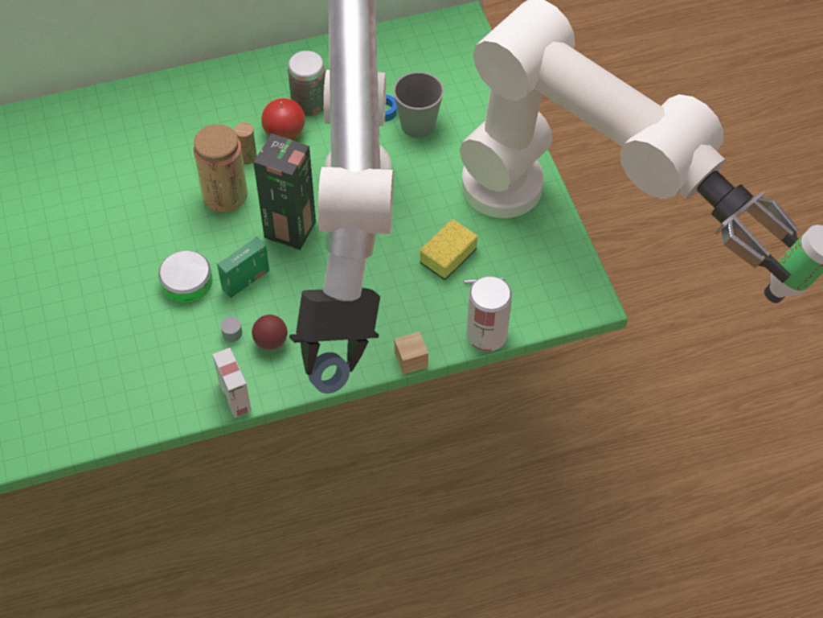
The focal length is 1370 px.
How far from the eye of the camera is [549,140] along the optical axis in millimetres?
2261

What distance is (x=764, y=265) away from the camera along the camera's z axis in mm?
1962

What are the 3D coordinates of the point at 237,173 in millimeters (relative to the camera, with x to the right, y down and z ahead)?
(-287, -223, 2256)

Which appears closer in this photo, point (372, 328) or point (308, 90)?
point (372, 328)

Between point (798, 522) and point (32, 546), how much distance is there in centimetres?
151.6

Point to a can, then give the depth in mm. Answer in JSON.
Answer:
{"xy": [185, 276], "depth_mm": 2209}

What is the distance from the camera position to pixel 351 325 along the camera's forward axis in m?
1.88

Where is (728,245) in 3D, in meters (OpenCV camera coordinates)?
(0.454, -0.090, 1.959)

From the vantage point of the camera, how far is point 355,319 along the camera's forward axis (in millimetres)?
1878

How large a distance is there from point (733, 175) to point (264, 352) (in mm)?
1485

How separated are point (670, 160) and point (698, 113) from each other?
94 mm

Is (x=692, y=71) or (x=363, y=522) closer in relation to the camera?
(x=363, y=522)

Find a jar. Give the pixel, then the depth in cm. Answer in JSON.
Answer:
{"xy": [307, 81], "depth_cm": 236.8}

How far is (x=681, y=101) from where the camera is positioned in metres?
2.01

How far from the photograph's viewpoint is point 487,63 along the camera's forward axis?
2.05m

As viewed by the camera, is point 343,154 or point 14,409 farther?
point 14,409

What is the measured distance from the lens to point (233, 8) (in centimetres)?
243.3

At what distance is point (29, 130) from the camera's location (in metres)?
2.42

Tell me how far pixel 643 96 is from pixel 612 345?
1016mm
